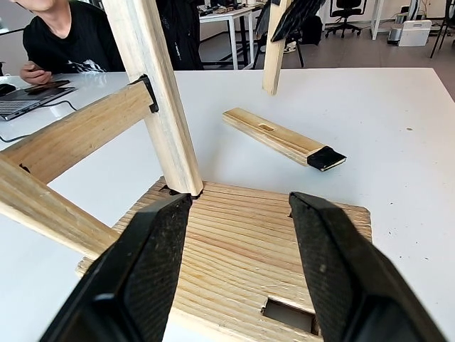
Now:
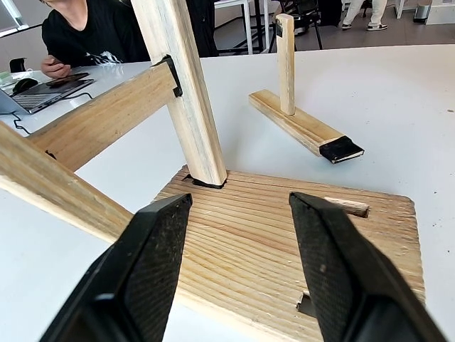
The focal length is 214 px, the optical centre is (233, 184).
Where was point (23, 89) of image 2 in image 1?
[1, 95]
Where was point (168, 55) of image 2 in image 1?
[144, 75]
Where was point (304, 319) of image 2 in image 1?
[268, 322]
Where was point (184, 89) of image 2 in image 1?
[160, 106]
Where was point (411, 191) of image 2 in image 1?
[368, 202]
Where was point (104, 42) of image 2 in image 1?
[87, 51]
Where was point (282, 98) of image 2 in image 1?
[259, 115]
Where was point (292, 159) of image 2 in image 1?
[266, 172]
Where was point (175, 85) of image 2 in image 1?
[152, 102]
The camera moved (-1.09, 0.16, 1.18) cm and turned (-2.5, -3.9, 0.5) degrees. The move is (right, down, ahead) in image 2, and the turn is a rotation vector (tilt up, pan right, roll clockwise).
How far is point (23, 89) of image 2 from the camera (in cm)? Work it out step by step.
In image 1: (1, 95)
Lens distortion: too large to triangulate
Depth by eye: about 81.0 cm
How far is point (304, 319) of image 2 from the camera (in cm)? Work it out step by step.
In image 1: (268, 322)
Lens distortion: small
With the camera's turn undone = (268, 322) rotated by (2.5, 3.9, -0.5) degrees = (283, 311)
Parallax in x = 283 - 304 = -21 px
Pixels from centre = 283 - 233 = 50 px
Depth = (focal length * move right - pixels from centre * move ahead) / parallax = (214 * (-1.09) - 50 * 1.18) / (-21) = (-233.26 - 59) / (-21) = -292.26 / (-21) = 13.9 cm
